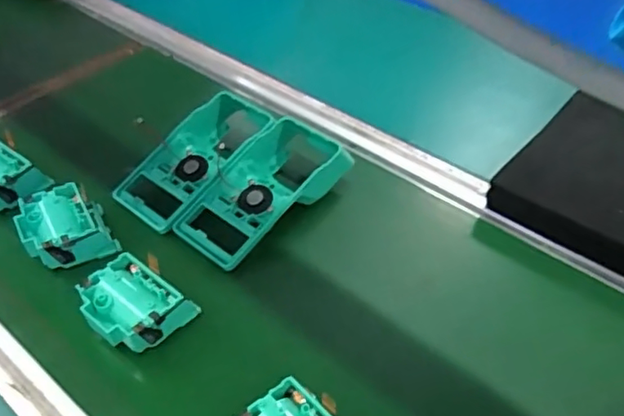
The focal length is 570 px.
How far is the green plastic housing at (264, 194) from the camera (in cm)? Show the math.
Edge pixels: (199, 252), (319, 134)
Actual size ≈ 16.7 cm
Size in pixels = √((319 − 199)² + (252 − 134)²) = 168 px
Depth = focal length × actual size ÷ size in pixels = 570 × 16.7 ÷ 168 = 56.7 cm
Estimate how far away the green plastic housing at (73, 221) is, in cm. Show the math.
Edge pixels: (44, 190), (81, 265)
Actual size ≈ 7.9 cm
Size in pixels = √((81 − 44)² + (265 − 190)²) = 84 px
Depth = focal length × actual size ÷ size in pixels = 570 × 7.9 ÷ 84 = 53.6 cm
